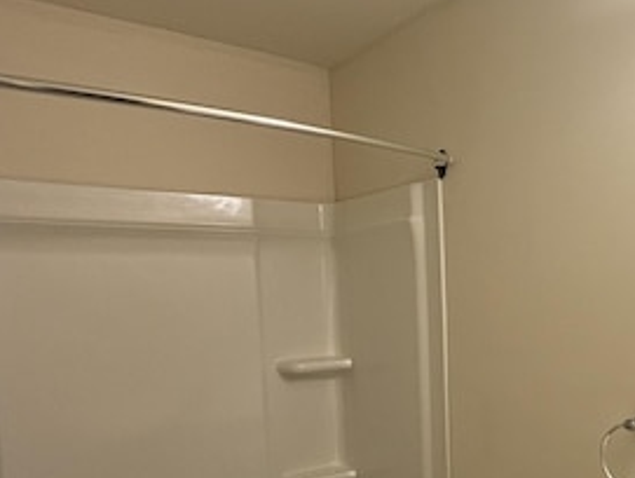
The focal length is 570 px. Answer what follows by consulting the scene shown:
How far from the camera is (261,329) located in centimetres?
227

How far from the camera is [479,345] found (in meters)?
1.61

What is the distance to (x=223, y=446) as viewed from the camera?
2156mm

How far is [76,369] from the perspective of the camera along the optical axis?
202 centimetres

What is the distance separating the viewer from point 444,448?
1.75 m

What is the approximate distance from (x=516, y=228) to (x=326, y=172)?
114 cm

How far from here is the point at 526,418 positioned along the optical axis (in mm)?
1412

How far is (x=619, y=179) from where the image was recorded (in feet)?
3.88

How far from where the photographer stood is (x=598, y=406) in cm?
119

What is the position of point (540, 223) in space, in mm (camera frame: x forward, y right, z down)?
(1400, 573, -43)

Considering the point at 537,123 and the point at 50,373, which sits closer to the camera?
the point at 537,123

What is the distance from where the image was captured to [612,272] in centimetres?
118

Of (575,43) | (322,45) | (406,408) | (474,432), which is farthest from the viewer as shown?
(322,45)

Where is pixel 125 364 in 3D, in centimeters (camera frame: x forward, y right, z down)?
(208, -58, 43)

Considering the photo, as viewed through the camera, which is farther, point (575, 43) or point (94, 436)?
point (94, 436)

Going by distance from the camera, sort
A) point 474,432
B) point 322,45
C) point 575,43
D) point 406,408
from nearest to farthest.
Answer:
point 575,43, point 474,432, point 406,408, point 322,45

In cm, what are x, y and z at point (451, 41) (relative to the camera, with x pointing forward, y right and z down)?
(178, 42, -58)

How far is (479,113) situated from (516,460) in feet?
3.24

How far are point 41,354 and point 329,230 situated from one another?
40.6 inches

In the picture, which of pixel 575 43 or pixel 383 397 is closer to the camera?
pixel 575 43

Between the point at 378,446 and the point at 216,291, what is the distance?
80 centimetres

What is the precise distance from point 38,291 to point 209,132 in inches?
30.2

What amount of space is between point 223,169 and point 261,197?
0.51 ft
